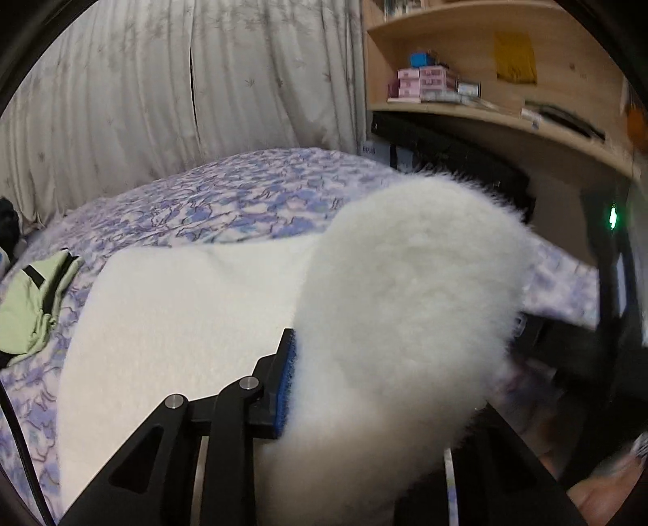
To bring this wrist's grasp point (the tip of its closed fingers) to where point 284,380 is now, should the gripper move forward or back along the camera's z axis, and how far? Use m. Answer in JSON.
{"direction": "back", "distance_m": 0.048}

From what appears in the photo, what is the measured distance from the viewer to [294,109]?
3.508 ft

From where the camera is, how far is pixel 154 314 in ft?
0.51

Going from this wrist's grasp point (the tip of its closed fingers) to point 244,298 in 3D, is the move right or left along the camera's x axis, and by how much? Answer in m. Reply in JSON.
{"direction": "left", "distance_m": 0.058}

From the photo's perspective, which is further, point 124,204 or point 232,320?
point 124,204

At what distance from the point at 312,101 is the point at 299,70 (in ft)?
0.62

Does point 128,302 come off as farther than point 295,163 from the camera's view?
No

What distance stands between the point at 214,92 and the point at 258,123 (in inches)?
11.68

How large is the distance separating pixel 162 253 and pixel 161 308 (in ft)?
0.30

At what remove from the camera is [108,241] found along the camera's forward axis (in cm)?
40.8

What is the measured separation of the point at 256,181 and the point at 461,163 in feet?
2.33

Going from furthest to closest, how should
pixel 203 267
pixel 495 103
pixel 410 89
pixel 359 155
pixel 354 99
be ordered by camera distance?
pixel 359 155 > pixel 354 99 > pixel 410 89 > pixel 495 103 > pixel 203 267

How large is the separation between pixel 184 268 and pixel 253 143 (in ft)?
3.85

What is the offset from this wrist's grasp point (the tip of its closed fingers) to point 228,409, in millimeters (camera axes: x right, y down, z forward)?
(-28, 6, -67)

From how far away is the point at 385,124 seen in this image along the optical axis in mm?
963

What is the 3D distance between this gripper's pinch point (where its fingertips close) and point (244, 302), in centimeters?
7.3

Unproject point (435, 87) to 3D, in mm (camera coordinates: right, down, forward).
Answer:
(481, -802, 758)

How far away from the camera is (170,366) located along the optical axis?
122 mm

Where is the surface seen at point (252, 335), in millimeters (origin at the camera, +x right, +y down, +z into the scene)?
(-43, 37, 146)

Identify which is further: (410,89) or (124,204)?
(410,89)

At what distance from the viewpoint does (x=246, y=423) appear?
0.06 meters

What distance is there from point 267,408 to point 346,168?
74.7cm

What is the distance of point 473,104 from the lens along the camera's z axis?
607 millimetres

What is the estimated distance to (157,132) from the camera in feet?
2.88

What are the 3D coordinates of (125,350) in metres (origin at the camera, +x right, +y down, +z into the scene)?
(-0.134, 0.051, 0.124)

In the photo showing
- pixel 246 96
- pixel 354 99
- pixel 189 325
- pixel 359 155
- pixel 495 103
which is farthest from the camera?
pixel 359 155

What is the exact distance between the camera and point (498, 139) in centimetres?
72.6
